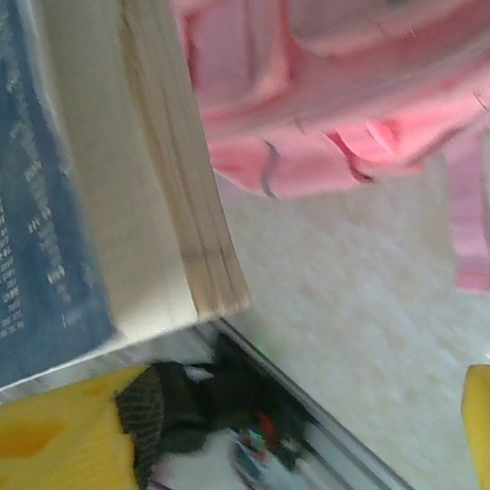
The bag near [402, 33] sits 0.18 metres from the gripper's fingertips.
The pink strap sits 0.24 metres from the gripper's fingertips.
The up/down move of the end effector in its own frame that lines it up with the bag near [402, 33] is 0.05 metres up.
